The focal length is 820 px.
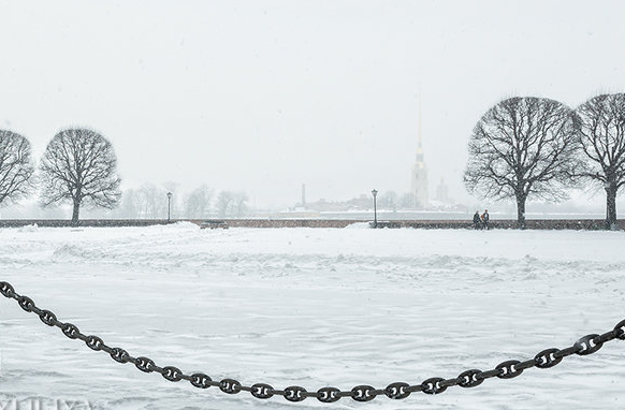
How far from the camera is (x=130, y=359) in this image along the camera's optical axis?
599cm

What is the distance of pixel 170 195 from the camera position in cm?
7103

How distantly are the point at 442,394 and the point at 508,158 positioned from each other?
4911cm

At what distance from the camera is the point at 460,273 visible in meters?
18.3

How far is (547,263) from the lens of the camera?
20117mm

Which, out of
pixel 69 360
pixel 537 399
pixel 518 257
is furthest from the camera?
pixel 518 257

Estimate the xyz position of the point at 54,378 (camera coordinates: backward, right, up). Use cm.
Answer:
(-658, -216, -145)

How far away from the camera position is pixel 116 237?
33596mm

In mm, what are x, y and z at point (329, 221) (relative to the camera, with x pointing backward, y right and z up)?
(-69869, 1261, -1454)

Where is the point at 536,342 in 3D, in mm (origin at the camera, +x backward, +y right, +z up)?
(-8992, 2334, -1472)

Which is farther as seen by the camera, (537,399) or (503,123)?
(503,123)

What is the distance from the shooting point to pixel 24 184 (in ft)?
209

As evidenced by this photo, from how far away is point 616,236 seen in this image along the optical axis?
3767cm

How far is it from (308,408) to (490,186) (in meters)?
50.1

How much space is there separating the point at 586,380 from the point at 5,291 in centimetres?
479

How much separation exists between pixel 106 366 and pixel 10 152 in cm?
6015

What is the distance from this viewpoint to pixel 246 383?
6.66 metres

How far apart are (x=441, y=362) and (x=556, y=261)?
45.5 ft

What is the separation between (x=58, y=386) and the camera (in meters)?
6.24

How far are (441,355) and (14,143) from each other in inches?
2403

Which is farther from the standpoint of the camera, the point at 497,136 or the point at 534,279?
the point at 497,136

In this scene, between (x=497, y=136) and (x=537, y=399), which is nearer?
(x=537, y=399)

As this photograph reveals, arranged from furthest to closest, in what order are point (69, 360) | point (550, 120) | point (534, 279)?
point (550, 120), point (534, 279), point (69, 360)
